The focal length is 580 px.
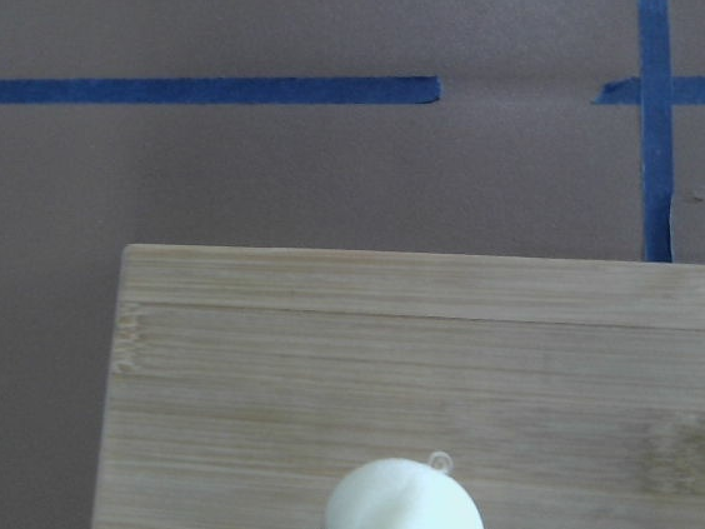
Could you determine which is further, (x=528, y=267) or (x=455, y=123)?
(x=455, y=123)

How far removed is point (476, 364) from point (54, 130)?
0.18 meters

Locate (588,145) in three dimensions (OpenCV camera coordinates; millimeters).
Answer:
(80, -40, 195)

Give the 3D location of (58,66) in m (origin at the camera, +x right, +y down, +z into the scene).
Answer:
(-0.113, -0.076, 0.222)

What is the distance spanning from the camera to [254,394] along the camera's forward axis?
0.580 ft

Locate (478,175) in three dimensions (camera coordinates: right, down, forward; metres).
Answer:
(0.043, -0.030, 0.197)

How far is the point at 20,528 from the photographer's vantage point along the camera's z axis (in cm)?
19.8

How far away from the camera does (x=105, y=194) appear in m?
0.21

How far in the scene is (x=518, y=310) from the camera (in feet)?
0.57

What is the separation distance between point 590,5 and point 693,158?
0.06 m

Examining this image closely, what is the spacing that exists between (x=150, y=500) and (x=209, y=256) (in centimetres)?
7.6

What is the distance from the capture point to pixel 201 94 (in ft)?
0.70

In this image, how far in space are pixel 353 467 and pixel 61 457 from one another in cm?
10.4

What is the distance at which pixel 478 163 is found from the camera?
0.650 ft

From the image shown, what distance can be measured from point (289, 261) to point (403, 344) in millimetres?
44

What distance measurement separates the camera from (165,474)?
176mm

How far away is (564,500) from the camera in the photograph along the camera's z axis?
0.535 ft

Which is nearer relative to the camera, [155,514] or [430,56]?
[155,514]

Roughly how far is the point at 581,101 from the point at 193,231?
0.14 meters

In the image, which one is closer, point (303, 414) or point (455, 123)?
point (303, 414)

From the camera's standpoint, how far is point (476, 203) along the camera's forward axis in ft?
0.64
